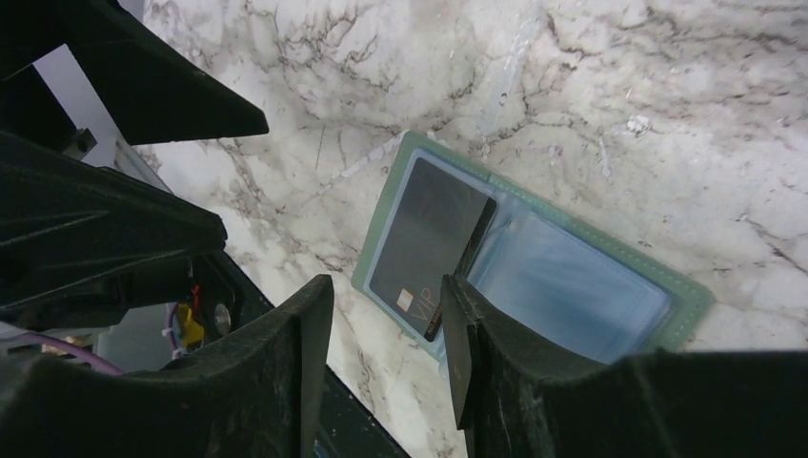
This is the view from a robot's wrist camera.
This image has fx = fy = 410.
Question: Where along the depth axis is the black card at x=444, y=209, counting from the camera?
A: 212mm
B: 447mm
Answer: A: 212mm

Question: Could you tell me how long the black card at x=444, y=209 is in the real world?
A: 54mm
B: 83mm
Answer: B: 83mm

